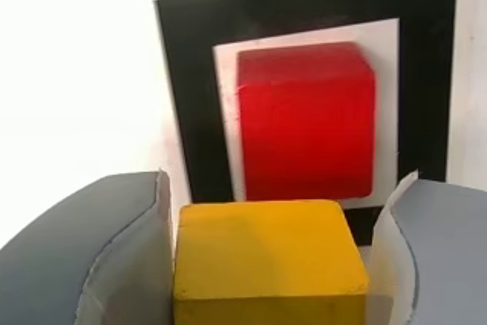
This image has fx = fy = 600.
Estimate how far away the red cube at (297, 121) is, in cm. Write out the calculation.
True size ≈ 3.9 cm
Endpoints: (240, 122), (374, 120)
Size in pixels = √((374 − 240)² + (122 − 120)²) = 134 px
Distance = focal length × true size / size in pixels = 600 × 3.9 / 134 = 17.5 cm
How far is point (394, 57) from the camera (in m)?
0.203
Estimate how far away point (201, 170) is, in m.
0.233
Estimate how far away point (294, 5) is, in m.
0.198
